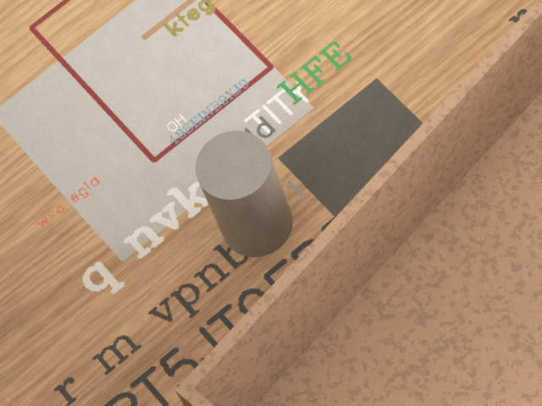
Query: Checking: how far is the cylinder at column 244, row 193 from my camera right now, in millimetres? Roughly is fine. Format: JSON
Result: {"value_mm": 936}
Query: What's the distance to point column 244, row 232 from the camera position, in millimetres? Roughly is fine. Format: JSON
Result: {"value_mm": 969}
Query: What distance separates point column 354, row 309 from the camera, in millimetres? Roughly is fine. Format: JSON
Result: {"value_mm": 969}
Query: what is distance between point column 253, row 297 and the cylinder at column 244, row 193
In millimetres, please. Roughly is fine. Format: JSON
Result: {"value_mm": 72}
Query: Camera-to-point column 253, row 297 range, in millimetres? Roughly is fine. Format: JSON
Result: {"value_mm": 986}
